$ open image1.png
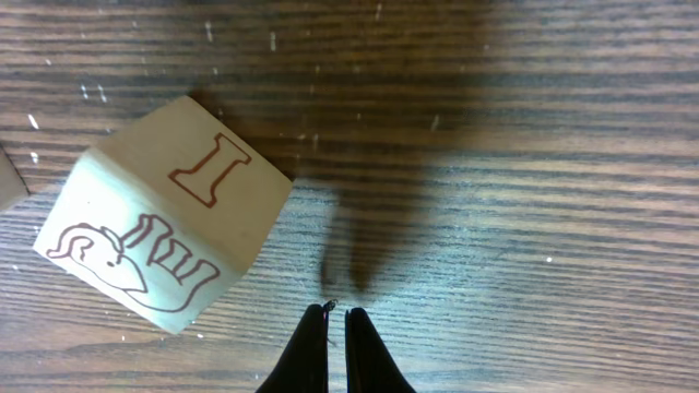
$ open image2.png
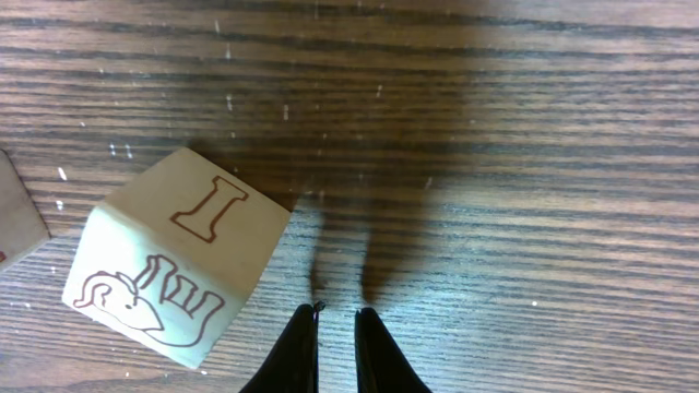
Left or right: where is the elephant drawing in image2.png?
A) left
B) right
A
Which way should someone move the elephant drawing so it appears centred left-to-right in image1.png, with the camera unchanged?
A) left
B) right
B
